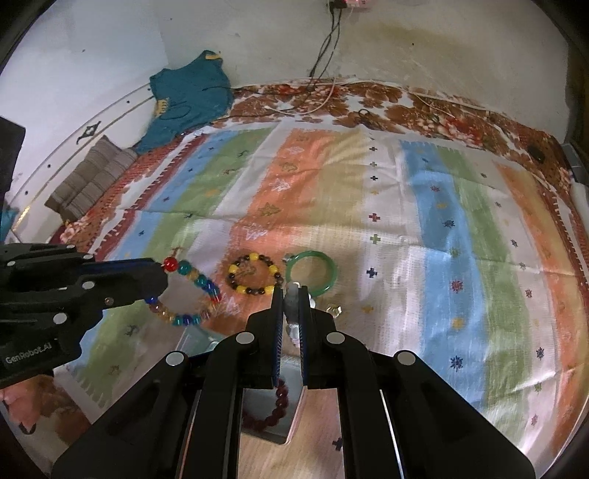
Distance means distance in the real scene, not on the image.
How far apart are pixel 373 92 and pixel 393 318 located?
819 millimetres

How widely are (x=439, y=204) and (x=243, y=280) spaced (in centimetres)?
38.6

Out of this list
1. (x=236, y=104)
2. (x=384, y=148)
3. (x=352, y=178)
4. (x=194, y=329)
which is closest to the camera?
(x=194, y=329)

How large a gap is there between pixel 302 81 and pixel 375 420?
1066 mm

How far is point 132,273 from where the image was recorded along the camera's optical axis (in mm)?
95

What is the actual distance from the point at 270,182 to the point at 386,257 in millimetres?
278

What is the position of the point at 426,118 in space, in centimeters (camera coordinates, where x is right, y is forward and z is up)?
(45.9, 60.1, 42.4)

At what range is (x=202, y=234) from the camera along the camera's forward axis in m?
0.38

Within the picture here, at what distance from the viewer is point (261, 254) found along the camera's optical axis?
349 millimetres

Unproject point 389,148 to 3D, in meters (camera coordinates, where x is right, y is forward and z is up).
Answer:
(0.244, 0.507, 0.237)

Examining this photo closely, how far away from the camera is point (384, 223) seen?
0.36m

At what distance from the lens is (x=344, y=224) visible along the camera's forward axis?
0.36 metres

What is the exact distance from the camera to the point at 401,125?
598 millimetres

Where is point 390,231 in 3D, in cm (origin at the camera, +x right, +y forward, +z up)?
(15.5, 34.3, 1.5)

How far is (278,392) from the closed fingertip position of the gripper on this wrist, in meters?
0.16

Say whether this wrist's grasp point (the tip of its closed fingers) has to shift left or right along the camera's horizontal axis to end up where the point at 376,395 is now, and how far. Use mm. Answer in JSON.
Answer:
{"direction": "right", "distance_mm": 22}

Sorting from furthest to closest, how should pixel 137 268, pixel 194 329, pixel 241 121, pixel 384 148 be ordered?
pixel 241 121 > pixel 384 148 > pixel 194 329 > pixel 137 268

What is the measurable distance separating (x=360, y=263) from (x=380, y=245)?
4.4 centimetres

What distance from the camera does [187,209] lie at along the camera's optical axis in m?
0.43

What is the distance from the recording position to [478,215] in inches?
13.77

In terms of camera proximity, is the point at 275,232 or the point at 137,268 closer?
the point at 137,268

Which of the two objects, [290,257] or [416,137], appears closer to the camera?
[290,257]

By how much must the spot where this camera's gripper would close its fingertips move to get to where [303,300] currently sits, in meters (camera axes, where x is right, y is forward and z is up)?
(0.004, -0.022, 0.008)

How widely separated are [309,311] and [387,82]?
977mm

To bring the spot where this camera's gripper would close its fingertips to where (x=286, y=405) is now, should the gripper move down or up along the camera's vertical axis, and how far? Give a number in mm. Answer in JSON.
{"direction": "down", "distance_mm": 149}

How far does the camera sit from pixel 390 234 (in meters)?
0.33
